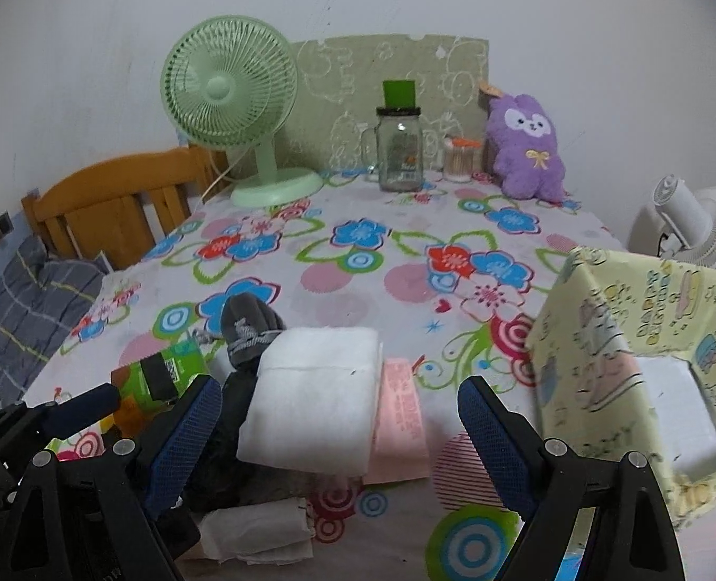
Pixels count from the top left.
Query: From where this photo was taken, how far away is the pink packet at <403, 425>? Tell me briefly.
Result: Maybe 18.1 centimeters.
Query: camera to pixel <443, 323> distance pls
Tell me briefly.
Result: Around 26.4 centimeters.
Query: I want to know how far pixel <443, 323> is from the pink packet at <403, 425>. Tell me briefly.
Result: Just about 10.8 centimeters.
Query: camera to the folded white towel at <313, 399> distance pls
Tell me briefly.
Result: The camera is 15.7 centimeters from the folded white towel at <313, 399>.
